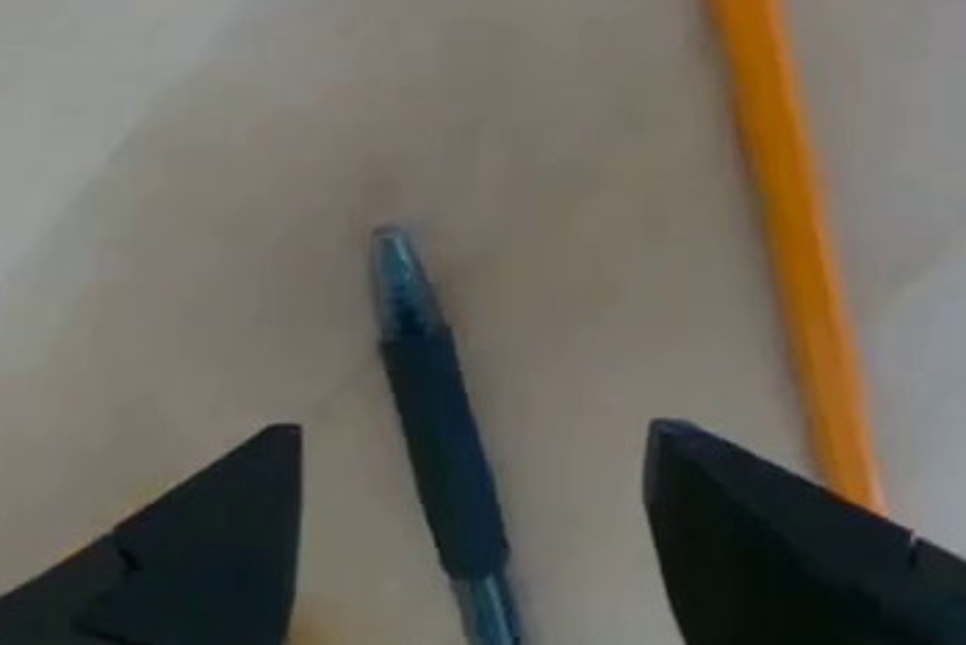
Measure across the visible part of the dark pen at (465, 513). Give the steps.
Real size ≈ 1.1 cm
Edges: (430, 525), (498, 504)
Size in pixels = √((498 − 430)² + (525 − 504)²) = 71 px
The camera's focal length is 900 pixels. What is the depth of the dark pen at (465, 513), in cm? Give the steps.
Depth = focal length × real size / size in pixels = 900 × 1.1 / 71 = 13.9 cm
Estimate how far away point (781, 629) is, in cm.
7.4
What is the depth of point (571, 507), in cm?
13.8
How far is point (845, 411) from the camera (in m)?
0.131
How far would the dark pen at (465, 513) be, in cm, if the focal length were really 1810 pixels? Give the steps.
Depth = focal length × real size / size in pixels = 1810 × 1.1 / 71 = 28.0 cm
